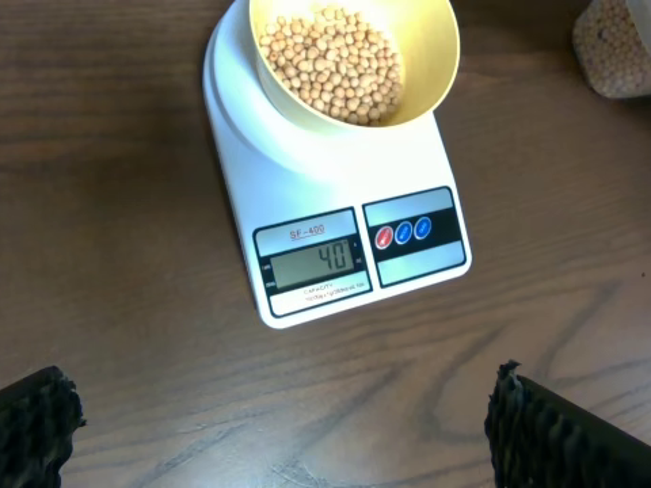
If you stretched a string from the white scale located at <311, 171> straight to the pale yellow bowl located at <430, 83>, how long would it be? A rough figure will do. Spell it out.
nine centimetres

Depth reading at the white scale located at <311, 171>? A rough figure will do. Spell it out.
twenty-seven centimetres

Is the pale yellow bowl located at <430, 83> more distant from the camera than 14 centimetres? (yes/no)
yes

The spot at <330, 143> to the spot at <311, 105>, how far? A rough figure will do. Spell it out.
three centimetres

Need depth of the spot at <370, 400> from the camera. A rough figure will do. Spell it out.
twenty-nine centimetres

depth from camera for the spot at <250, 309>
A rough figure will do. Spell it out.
twenty-seven centimetres

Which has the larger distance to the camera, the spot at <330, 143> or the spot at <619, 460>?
the spot at <330, 143>

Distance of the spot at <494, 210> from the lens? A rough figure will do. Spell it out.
thirty-four centimetres

